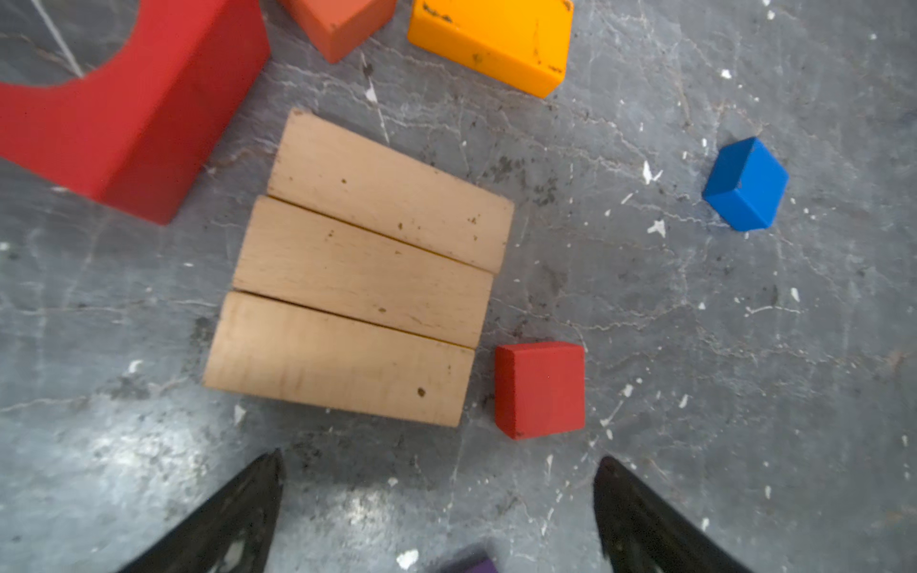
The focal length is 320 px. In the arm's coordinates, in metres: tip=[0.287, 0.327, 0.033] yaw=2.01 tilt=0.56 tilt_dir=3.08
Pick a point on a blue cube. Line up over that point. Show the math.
Blue cube: at (746, 183)
Where the gripper would land: (417, 437)
Error right in the picture ≈ 0.154 m
Error up in the picture ≈ 0.095 m
Picture right, in the arm's axes = (cos(yaw), sin(yaw)) = (cos(2.01), sin(2.01)) = (-0.425, 0.905)
Picture up, in the arm's axes = (-sin(yaw), cos(yaw)) = (-0.905, -0.425)
Move = error right * picture right + error up * picture up = 0.154 * (-0.425, 0.905) + 0.095 * (-0.905, -0.425) = (-0.151, 0.099) m
Goal = tip + move = (0.287, 0.327) + (-0.151, 0.099) = (0.136, 0.426) m
Length of the move = sqrt((-0.151)^2 + 0.099^2) = 0.181 m
Lined up before the move (within 0.02 m)? 0.181 >= 0.02, so no
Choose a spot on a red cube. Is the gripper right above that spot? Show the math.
Red cube: at (540, 389)
Where the gripper would land: (417, 437)
Error right in the picture ≈ 0.042 m
Error up in the picture ≈ 0.016 m
Picture right, in the arm's axes = (cos(yaw), sin(yaw)) = (cos(2.01), sin(2.01)) = (-0.425, 0.905)
Picture up, in the arm's axes = (-sin(yaw), cos(yaw)) = (-0.905, -0.425)
Move = error right * picture right + error up * picture up = 0.042 * (-0.425, 0.905) + 0.016 * (-0.905, -0.425) = (-0.032, 0.031) m
Goal = tip + move = (0.287, 0.327) + (-0.032, 0.031) = (0.255, 0.358) m
Length of the move = sqrt((-0.032)^2 + 0.031^2) = 0.045 m
Lined up (within 0.02 m)? 0.045 >= 0.02, so no
